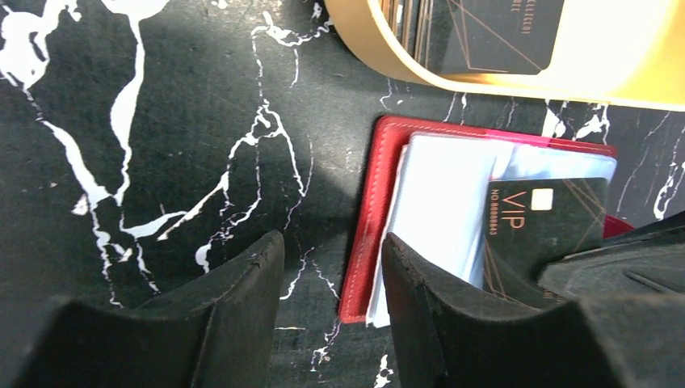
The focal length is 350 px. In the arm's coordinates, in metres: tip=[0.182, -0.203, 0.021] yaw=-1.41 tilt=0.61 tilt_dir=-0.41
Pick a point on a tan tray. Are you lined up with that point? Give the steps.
Tan tray: pixel (617, 65)
Spot straight below the gripper: (324, 230)
Offset right in the image ≈ 0.155 m
Offset up in the image ≈ 0.071 m
Image right, in the arm's axes = (cos(yaw), sin(yaw)) = (cos(-1.41), sin(-1.41)) = (0.160, -0.987)
Image up, in the arm's axes = (-sin(yaw), cos(yaw)) = (0.987, 0.160)
Move = offset right × image right + offset up × image up = 0.155 × (0.160, -0.987) + 0.071 × (0.987, 0.160) = (0.095, -0.142) m
New position = tip + move = (0.182, -0.203) + (0.095, -0.142) = (0.277, -0.345) m
Length of the move = √(0.095² + (-0.142)²) = 0.171 m
Lined up (within 0.02 m)? 0.171 ≥ 0.02, so no
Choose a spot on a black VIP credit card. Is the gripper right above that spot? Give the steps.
Black VIP credit card: pixel (543, 218)
Spot straight below the gripper: (324, 230)
Offset right in the image ≈ 0.107 m
Offset up in the image ≈ -0.001 m
Image right, in the arm's axes = (cos(yaw), sin(yaw)) = (cos(-1.41), sin(-1.41)) = (0.160, -0.987)
Image up, in the arm's axes = (-sin(yaw), cos(yaw)) = (0.987, 0.160)
Move = offset right × image right + offset up × image up = 0.107 × (0.160, -0.987) + (-0.001) × (0.987, 0.160) = (0.016, -0.106) m
New position = tip + move = (0.182, -0.203) + (0.016, -0.106) = (0.198, -0.309) m
Length of the move = √(0.016² + (-0.106)²) = 0.107 m
Lined up (within 0.02 m)? 0.107 ≥ 0.02, so no
